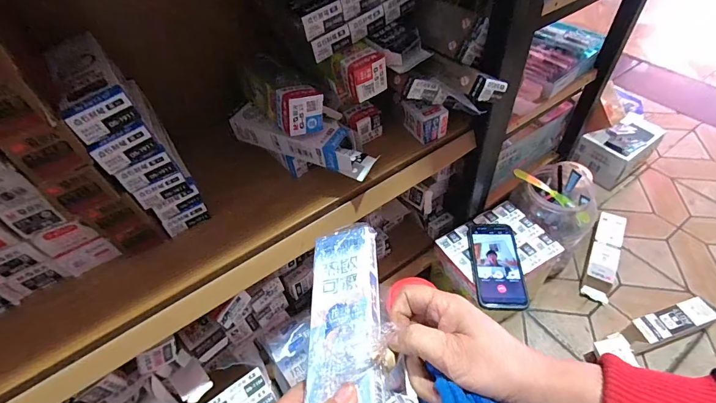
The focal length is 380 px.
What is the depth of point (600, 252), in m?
0.811
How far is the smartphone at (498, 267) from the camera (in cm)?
64.4
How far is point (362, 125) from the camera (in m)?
0.529
